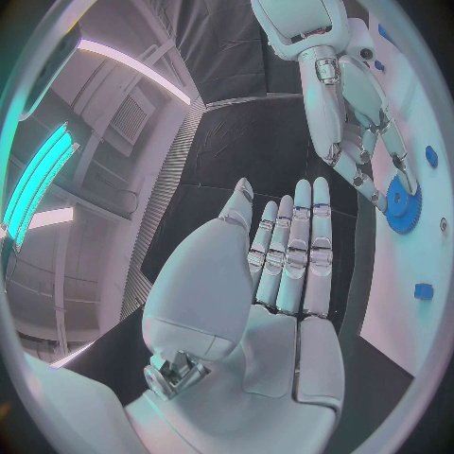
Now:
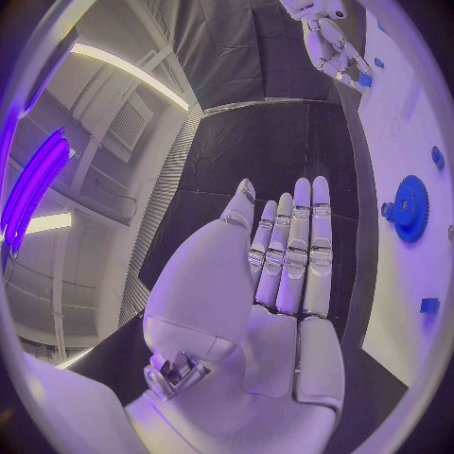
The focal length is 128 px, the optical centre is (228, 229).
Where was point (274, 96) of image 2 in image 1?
[277, 92]
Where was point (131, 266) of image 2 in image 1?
[133, 259]
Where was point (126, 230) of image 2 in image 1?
[128, 224]
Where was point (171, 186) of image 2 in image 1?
[173, 181]
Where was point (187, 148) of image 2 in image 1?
[189, 143]
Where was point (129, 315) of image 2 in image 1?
[130, 308]
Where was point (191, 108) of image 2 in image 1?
[193, 102]
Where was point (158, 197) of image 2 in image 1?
[160, 191]
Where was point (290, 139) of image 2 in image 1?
[292, 135]
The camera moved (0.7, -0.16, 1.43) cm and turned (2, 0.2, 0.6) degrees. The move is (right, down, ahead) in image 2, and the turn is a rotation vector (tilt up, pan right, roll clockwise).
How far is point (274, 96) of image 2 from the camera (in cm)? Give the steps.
In image 1: (277, 92)
Lens distortion: too large to triangulate
Depth ~ 90.7 cm
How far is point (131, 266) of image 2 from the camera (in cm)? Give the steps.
In image 1: (133, 259)
Lens distortion: too large to triangulate
Depth ~ 111.6 cm
